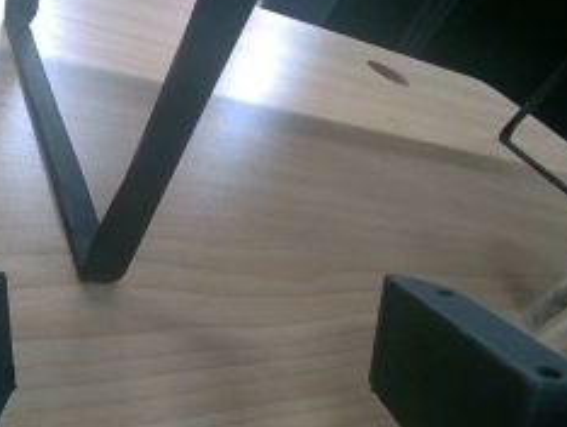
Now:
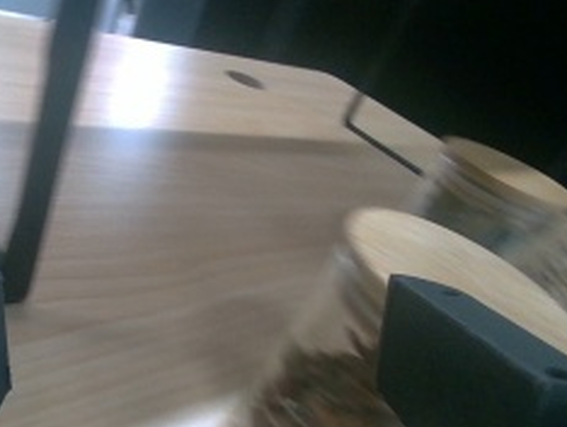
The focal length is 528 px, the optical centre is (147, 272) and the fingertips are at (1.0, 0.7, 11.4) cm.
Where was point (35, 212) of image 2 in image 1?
[148, 178]
